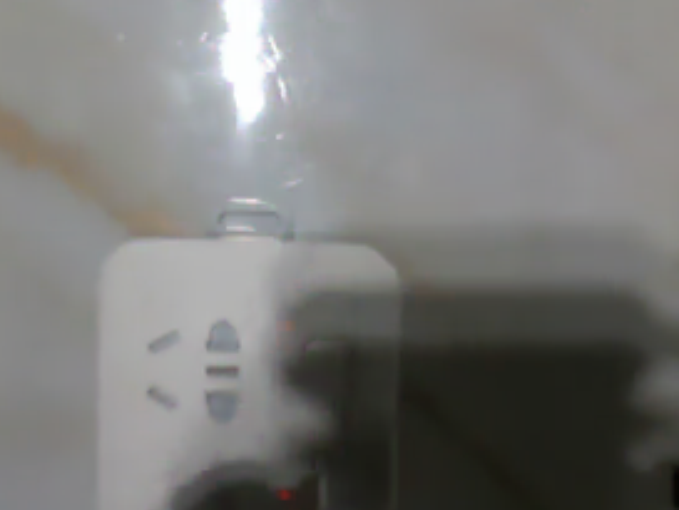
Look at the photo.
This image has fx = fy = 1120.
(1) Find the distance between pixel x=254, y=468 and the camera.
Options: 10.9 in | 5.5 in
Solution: 10.9 in
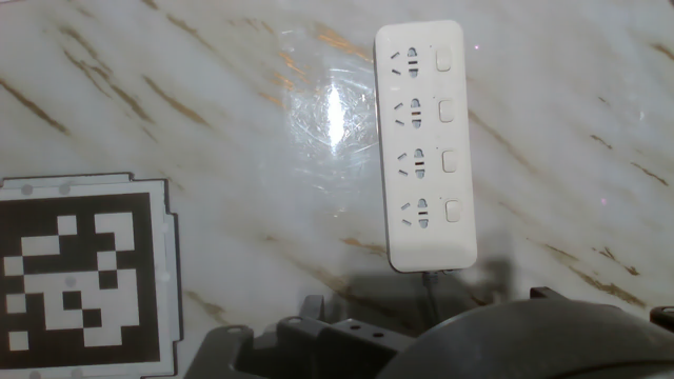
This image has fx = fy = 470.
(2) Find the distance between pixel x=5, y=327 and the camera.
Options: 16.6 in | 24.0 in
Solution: 16.6 in
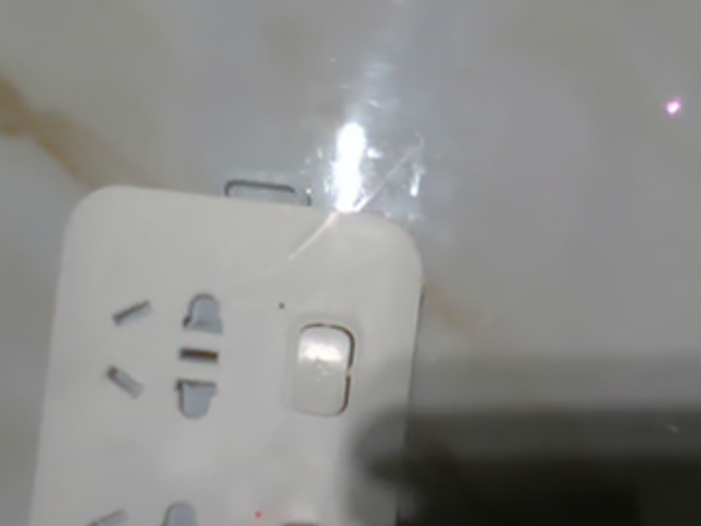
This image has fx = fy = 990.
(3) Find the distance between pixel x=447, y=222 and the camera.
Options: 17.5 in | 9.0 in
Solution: 9.0 in
